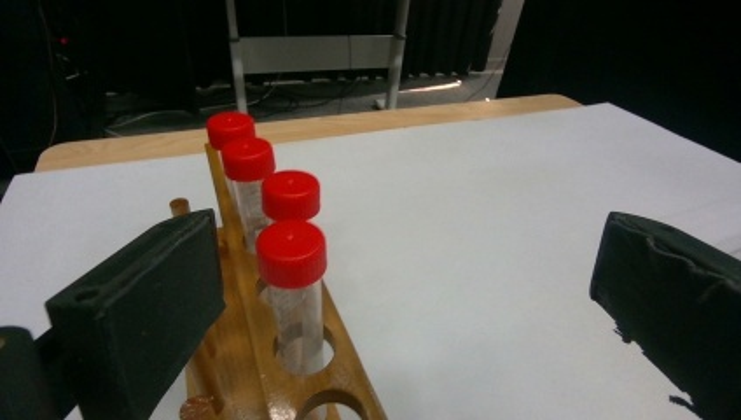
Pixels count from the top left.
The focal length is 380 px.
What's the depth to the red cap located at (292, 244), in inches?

4.4

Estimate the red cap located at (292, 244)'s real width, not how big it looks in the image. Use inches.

0.8

